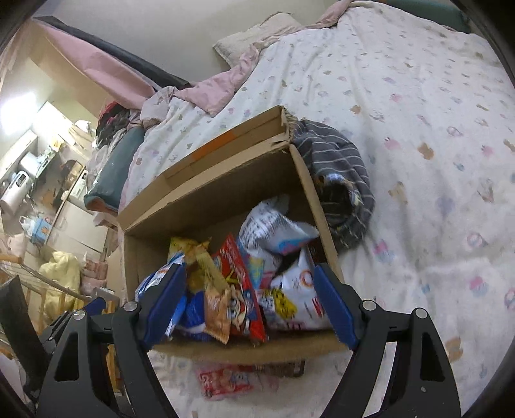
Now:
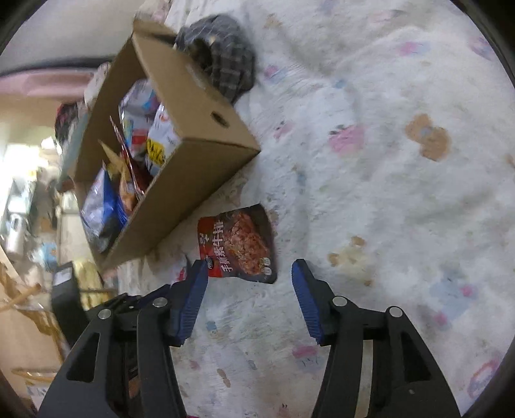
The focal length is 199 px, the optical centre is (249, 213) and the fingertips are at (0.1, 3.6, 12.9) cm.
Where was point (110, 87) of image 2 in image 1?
[226, 182]
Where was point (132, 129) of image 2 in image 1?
[263, 270]
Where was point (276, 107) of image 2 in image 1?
[375, 283]
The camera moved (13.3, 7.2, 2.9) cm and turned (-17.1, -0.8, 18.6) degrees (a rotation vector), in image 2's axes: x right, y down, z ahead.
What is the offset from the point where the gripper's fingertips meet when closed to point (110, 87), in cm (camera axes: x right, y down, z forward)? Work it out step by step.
In image 1: (226, 182)
Lens distortion: too large to triangulate
Depth ≈ 16.2 cm
Right of the camera ≈ -17.3 cm
Down from the camera ≈ -15.7 cm
Offset = (right, down, depth) - fingertips = (-17.3, -15.7, 16.2) - (0.1, 3.6, 12.9) = (-17.4, -19.3, 3.3) cm
Would closing now pinch that exact spot? no
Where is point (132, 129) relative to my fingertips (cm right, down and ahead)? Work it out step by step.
In image 1: (263, 270)
Lens distortion: too large to triangulate
Depth ≈ 15.3 cm
Right of the camera ≈ -11.2 cm
Down from the camera ≈ -8.1 cm
Offset = (right, down, depth) - fingertips = (-11.2, -8.1, 15.3) - (0.1, 3.6, 12.9) = (-11.3, -11.7, 2.4) cm
Would closing now pinch that exact spot? no
